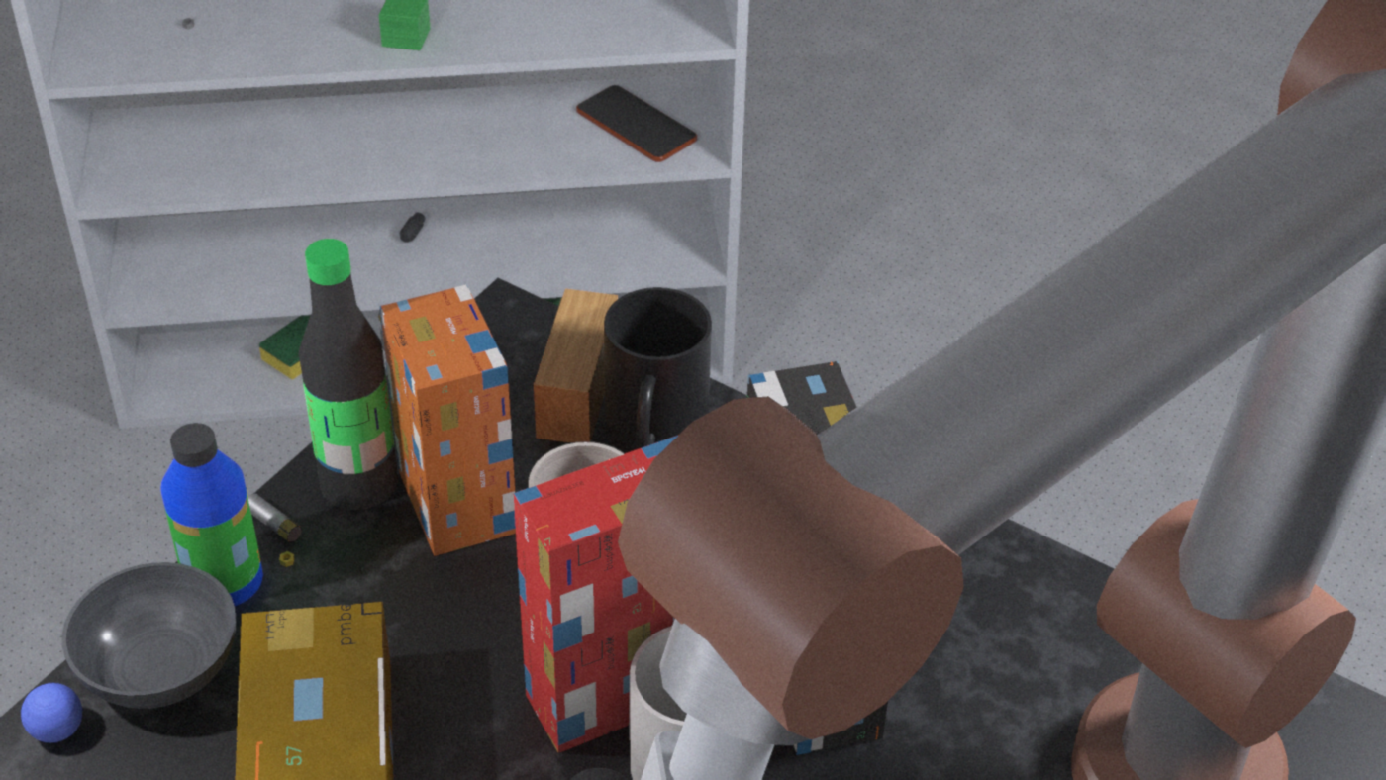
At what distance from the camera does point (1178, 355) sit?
933 millimetres

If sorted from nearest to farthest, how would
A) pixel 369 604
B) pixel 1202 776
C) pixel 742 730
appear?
pixel 742 730 → pixel 1202 776 → pixel 369 604

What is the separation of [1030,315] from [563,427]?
70.7 cm

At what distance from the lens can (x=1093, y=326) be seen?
36.25 inches

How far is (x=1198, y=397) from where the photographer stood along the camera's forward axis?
279.4 centimetres

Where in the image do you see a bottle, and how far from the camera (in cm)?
(346,387), 145.2 cm

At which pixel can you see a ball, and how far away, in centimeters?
[51,713], 135.8 centimeters

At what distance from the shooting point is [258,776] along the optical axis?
4.240 feet

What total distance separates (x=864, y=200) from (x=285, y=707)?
1.90 meters

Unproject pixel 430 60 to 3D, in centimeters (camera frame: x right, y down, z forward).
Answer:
(-30.9, -38.7, 238.3)

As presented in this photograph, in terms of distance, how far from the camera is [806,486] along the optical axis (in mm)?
877

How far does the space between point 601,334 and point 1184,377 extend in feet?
2.38

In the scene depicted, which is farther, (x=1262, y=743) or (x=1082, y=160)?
(x=1082, y=160)

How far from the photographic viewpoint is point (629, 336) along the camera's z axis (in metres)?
1.59

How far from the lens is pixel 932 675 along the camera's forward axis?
143.8 centimetres

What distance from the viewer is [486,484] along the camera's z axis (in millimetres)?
1478

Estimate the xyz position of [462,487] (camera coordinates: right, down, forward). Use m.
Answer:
(-0.167, 0.071, 1.471)

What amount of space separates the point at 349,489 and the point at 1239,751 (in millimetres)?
668

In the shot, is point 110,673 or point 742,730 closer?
point 742,730
